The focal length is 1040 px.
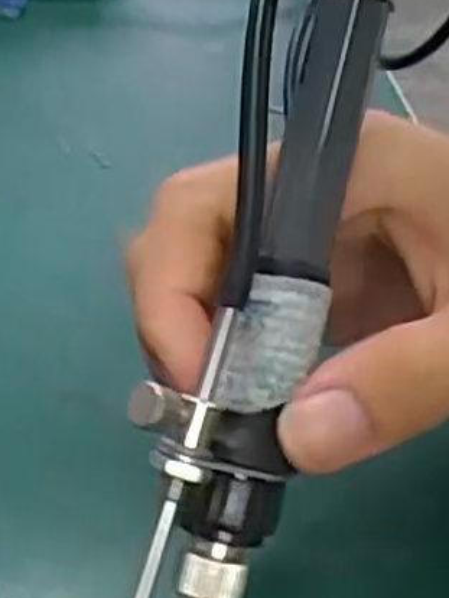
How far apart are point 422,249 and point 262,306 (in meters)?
0.040

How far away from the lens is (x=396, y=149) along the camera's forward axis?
0.665 ft

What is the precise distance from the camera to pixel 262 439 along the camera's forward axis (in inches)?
7.16

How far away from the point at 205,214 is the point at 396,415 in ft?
0.171

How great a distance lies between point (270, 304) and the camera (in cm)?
18.5

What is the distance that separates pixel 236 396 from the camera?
7.22 inches

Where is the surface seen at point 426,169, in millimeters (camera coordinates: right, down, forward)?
(40, -25, 206)

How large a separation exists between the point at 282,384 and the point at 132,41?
0.988ft

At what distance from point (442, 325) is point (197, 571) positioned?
0.062m

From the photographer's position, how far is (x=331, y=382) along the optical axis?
18.2 cm

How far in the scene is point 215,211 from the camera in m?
0.198

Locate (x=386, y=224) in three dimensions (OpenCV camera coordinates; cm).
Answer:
(3.1, -1.4, 20.3)

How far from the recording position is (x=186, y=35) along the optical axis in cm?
46.4

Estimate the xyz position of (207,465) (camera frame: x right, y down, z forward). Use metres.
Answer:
(-0.003, 0.028, 0.173)

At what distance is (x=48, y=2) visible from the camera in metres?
0.455

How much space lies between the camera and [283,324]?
0.605ft
